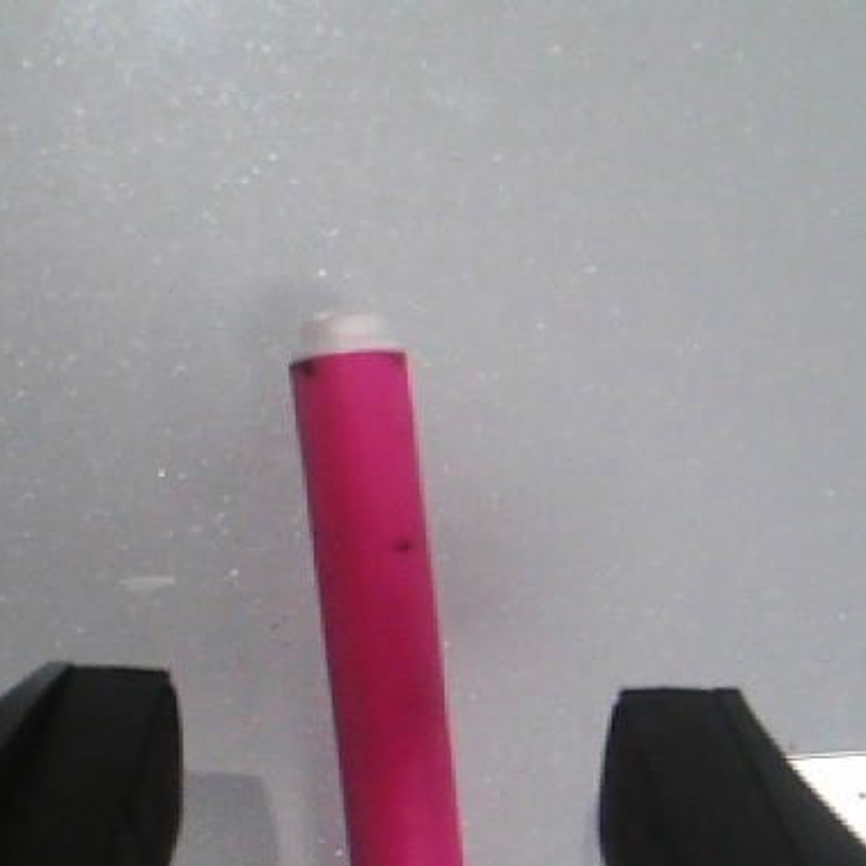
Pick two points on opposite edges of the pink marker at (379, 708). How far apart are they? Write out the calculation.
Actual size ≈ 1.5 cm
Opposite edges: (336, 714), (445, 701)
Size in pixels = √((445 − 336)² + (714 − 701)²) = 110 px
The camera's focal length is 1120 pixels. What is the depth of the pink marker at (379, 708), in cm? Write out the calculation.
Distance from the camera = focal length × actual size ÷ size in pixels = 1120 × 1.5 ÷ 110 = 15.3 cm
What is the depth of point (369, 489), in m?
0.14
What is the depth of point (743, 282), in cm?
16.3
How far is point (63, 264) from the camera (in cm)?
15.8
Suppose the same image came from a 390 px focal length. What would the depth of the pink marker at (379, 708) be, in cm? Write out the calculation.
Distance from the camera = focal length × actual size ÷ size in pixels = 390 × 1.5 ÷ 110 = 5.3 cm
